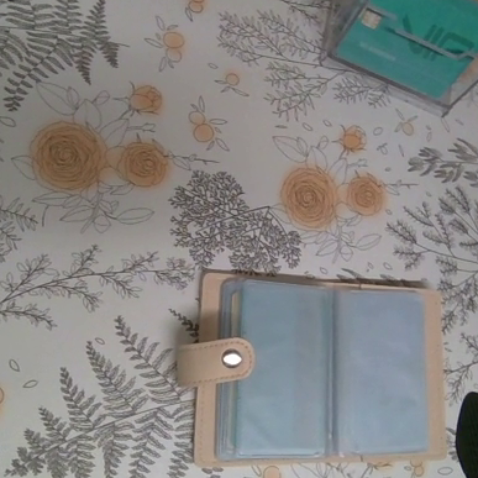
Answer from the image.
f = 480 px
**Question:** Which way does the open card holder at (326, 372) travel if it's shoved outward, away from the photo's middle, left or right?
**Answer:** right

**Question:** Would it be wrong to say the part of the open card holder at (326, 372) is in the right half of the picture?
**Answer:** no

